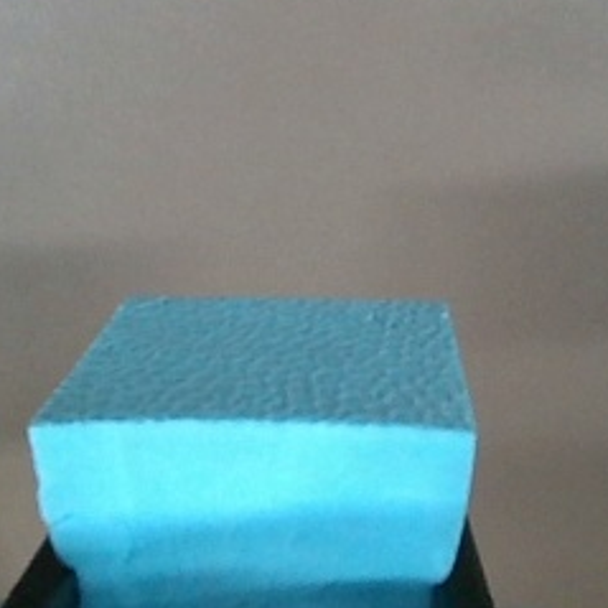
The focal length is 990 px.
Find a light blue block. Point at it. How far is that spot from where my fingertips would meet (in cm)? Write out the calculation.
Where the fingertips would meet: pixel (264, 589), depth ≈ 16.4 cm
Light blue block: pixel (253, 461), depth ≈ 12.8 cm
Ahead = object depth − fingertip depth = 12.8 − 16.4 = -3.6 cm
Right of the fingertips ≈ 0.1 cm
Down from the fingertips ≈ -3.1 cm
Total distance = √(ahead² + right² + down²) = √((-3.6)² + 0.1² + (-3.1)²) = 4.8 cm
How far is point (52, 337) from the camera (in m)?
0.372
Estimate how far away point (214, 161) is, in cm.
35.7
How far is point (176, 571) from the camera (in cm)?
13.2
